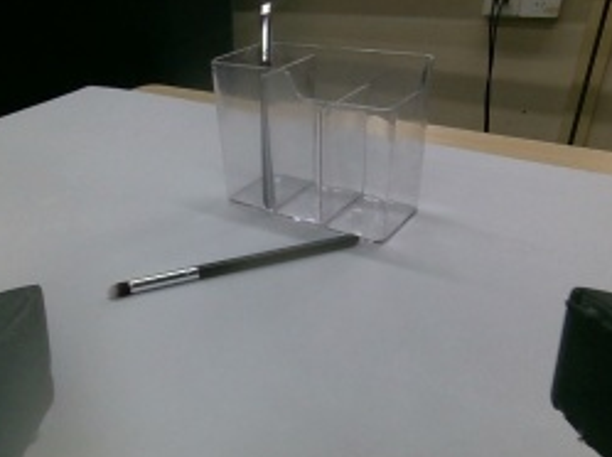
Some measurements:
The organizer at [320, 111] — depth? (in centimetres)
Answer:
30.7
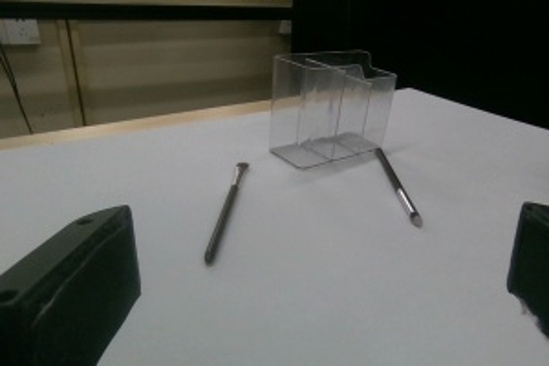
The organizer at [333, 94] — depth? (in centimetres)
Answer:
37.4
